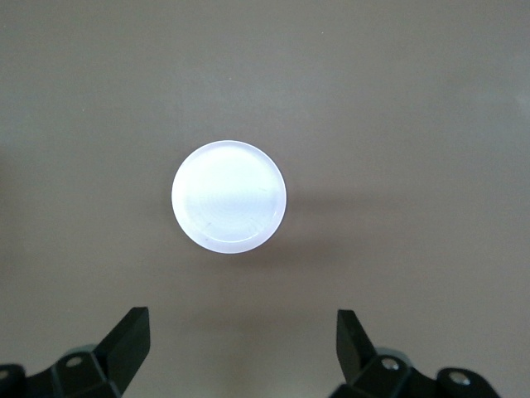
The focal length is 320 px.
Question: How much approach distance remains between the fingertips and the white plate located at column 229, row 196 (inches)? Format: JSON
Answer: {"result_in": 14.9}

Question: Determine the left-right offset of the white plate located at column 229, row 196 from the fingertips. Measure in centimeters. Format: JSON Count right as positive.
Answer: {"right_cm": -4.8}

